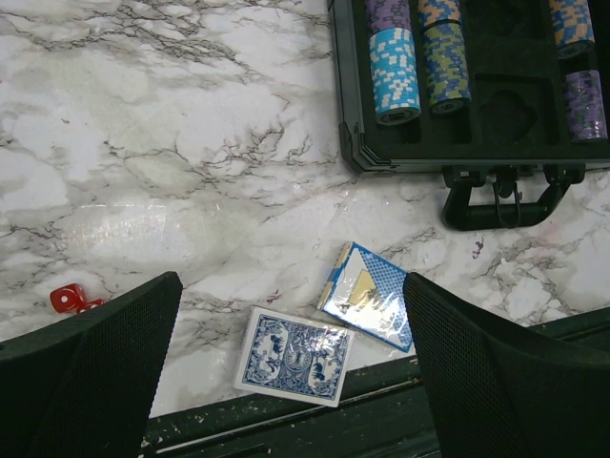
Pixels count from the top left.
**For this image, is point (228, 42) less than 20 cm away from the camera?**
no

**Of point (461, 233) and point (333, 443), which has the smaller depth?**
point (333, 443)

**I want to know how far point (97, 324) is from the camera. In centimeters, please. Just the number.**
9.2

**Range to point (392, 372)? In centimeters, please. Just the number.**
35.0

**Does point (202, 93) lie beyond 45 cm of the camera?**
no

**is point (119, 30) further away than 10 cm from cam**
yes

